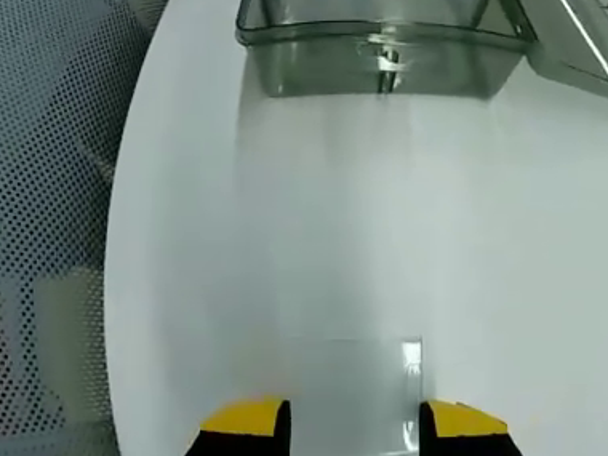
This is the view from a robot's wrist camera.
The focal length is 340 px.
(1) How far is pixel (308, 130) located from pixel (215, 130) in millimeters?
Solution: 44 mm
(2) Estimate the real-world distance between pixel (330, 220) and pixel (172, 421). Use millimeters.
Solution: 111 mm
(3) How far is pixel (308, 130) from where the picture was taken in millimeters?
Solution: 144 mm
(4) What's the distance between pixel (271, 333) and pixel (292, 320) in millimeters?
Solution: 10 mm
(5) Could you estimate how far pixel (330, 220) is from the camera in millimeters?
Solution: 133 mm
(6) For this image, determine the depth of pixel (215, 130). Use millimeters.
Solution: 151 mm
